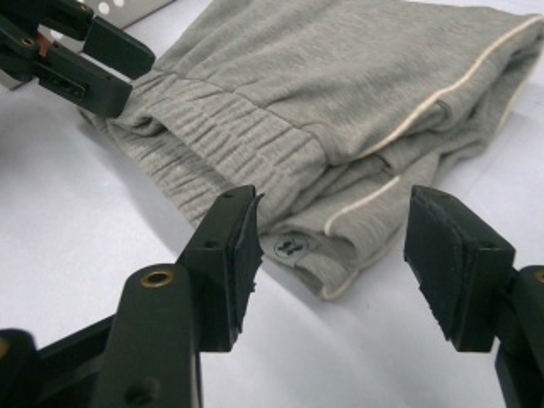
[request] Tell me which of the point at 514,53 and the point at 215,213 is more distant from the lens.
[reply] the point at 514,53
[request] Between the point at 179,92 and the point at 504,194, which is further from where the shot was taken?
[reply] the point at 179,92
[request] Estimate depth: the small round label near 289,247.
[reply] 16.9 cm
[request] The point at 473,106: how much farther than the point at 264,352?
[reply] 2.9 cm
